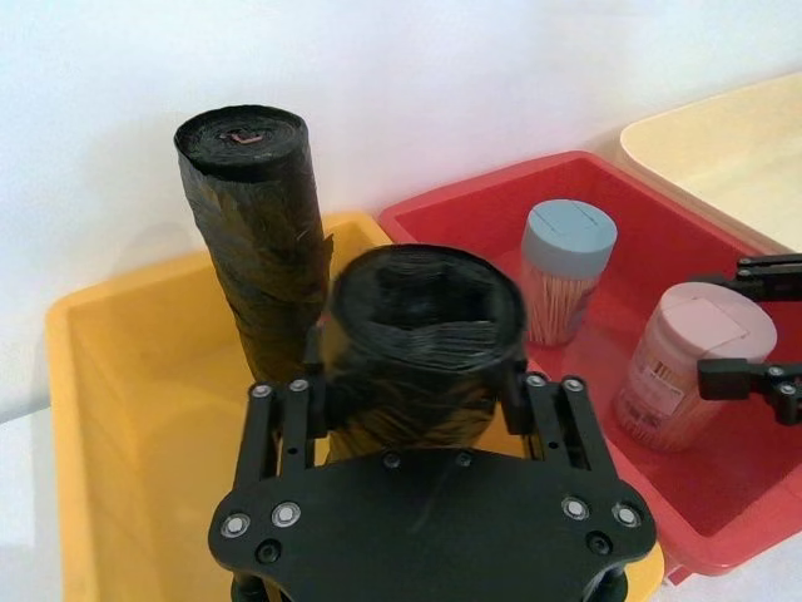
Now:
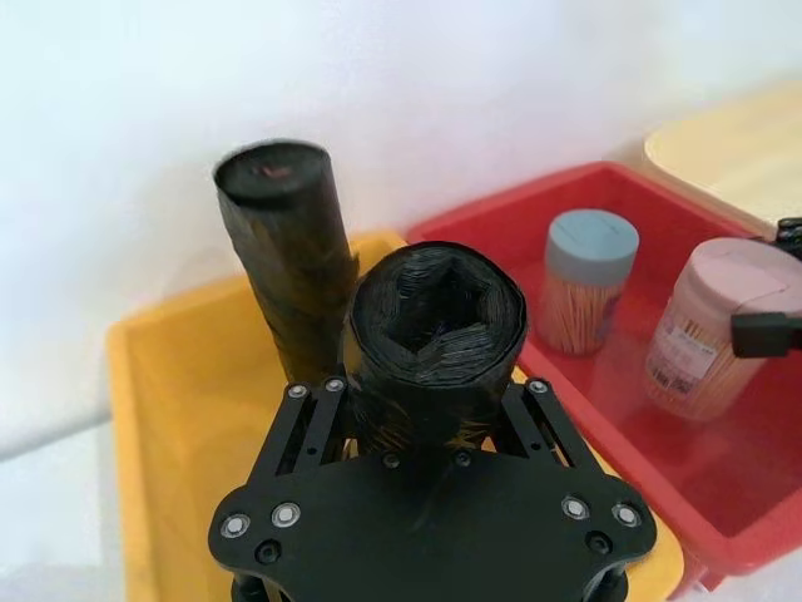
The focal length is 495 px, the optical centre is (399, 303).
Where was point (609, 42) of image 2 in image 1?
[594, 28]
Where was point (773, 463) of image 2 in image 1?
[736, 459]
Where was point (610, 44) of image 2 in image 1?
[595, 30]
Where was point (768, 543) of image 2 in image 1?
[744, 544]
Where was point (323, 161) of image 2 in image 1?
[300, 130]
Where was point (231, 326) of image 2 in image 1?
[187, 307]
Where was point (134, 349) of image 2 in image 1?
[77, 329]
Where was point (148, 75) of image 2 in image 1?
[98, 18]
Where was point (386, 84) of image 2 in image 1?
[366, 53]
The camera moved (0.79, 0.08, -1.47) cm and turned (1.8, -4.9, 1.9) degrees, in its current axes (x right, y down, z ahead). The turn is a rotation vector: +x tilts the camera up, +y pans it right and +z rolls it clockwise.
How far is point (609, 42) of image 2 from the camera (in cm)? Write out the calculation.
Match in image 1: (594, 28)
Lens distortion: small
Without the rotation = (594, 28) rotated by (-1.8, 4.9, -1.9) degrees = (631, 31)
Shift in x = 631 − 609 = 22 px
Pixels from centre = 631 − 399 = 232 px
Depth = (focal length × move right − pixels from centre × move ahead) / shift = (495 × 0.79 − 232 × (-1.47)) / 22 = (391.05 − (-341.04)) / 22 = 732.09 / 22 = 33.3 cm
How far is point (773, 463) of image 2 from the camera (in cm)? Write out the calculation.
Match in image 1: (736, 459)
Lens distortion: small
Without the rotation = (736, 459) rotated by (-1.8, 4.9, -1.9) degrees = (812, 474)
Shift in x = 812 − 773 = 39 px
Pixels from centre = 812 − 399 = 413 px
Depth = (focal length × move right − pixels from centre × move ahead) / shift = (495 × 0.79 − 413 × (-1.47)) / 39 = (391.05 − (-607.11)) / 39 = 998.16 / 39 = 25.6 cm
